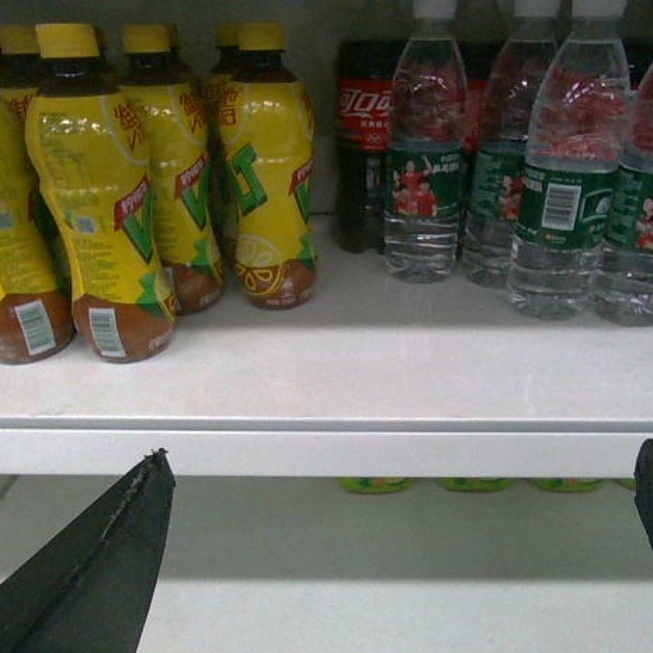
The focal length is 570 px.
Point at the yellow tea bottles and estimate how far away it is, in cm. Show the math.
Pixel: (100, 211)
Endpoints: (48, 203), (148, 176)
Size in pixels = sqrt((148 - 48)^2 + (203 - 176)^2) = 104 px
Real size: about 5.9 cm
Depth = focal length * real size / size in pixels = 570 * 5.9 / 104 = 32.3 cm
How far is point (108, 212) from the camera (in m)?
0.329
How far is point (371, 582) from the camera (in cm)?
52.5
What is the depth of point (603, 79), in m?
0.362
